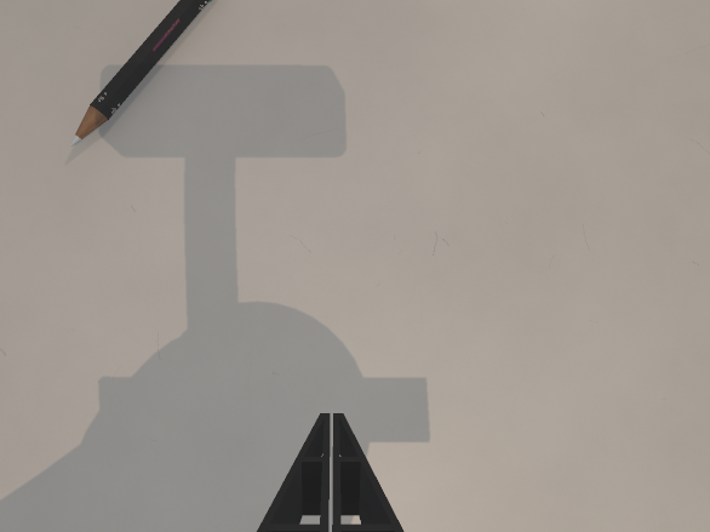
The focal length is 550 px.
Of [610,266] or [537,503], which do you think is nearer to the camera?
[537,503]

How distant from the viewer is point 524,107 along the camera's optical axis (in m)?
0.253

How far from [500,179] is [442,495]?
13.6cm

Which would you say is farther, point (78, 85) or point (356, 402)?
point (78, 85)

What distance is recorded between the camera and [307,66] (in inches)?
9.93

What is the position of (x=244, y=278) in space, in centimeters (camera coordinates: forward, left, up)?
(23.1, 4.7, -0.5)

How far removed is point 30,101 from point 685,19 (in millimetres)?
308

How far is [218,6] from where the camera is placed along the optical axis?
0.841 feet

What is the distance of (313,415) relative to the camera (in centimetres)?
22.1

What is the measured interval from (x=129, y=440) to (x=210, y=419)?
3.2 centimetres

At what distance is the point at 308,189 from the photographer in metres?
0.240

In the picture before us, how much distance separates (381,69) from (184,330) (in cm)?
14.6

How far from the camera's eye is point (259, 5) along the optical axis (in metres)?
0.258

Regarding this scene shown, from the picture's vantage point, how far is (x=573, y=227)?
0.242m

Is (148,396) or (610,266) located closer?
(148,396)

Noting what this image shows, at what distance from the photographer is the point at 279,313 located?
0.228 meters

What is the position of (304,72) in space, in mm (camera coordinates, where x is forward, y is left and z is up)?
(252, 23, 89)
